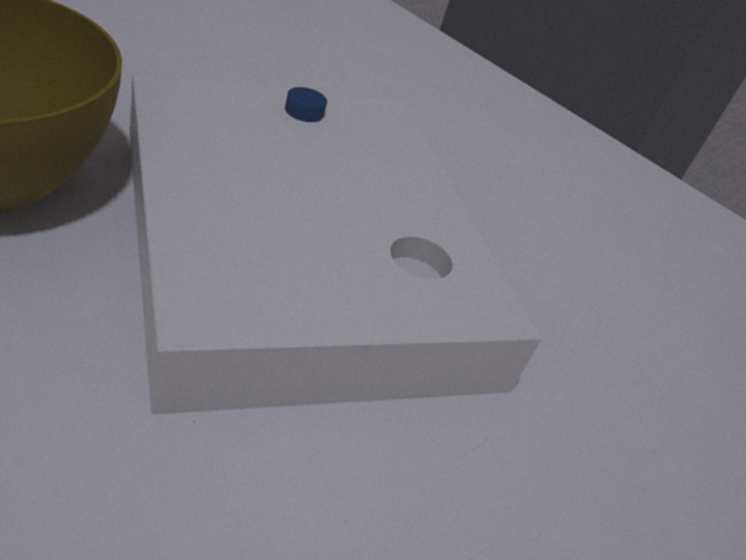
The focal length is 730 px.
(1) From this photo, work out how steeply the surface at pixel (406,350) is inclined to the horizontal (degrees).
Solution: 90 degrees.
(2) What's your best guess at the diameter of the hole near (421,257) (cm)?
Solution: 2.3 cm.
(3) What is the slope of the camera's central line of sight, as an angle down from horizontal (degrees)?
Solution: 39 degrees.
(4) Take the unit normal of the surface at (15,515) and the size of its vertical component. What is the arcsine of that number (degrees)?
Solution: 90 degrees.
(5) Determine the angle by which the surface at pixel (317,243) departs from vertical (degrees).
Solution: 90 degrees.
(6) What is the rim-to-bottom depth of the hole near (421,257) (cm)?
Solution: 1.0 cm.
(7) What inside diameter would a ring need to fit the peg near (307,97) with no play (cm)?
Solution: 1.7 cm.
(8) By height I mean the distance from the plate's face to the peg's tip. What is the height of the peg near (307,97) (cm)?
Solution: 0.7 cm.
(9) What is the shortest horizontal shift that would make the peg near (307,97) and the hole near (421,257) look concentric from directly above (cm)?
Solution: 9.7 cm.
